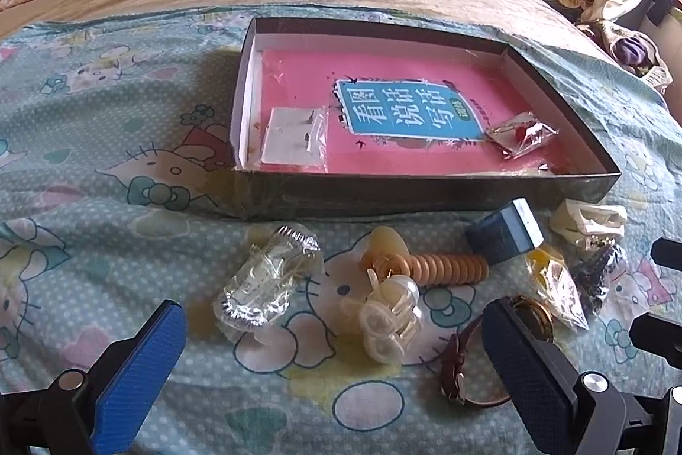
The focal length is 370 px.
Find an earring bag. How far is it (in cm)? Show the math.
Pixel: (293, 136)
Edge pixels: (264, 135), (324, 138)
Apparent size = √((324 - 264)² + (138 - 135)²) = 60 px
Real size ≈ 4.2 cm
Depth = focal length · real size / apparent size = 370 · 4.2 / 60 = 25.9 cm
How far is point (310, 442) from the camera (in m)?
0.144
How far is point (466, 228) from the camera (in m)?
0.227
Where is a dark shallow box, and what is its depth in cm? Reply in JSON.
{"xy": [420, 187], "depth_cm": 20.3}
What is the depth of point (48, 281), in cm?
16.4
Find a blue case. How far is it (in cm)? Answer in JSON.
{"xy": [504, 231], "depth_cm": 19.3}
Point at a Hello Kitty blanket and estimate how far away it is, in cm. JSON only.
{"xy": [36, 194], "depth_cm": 19.2}
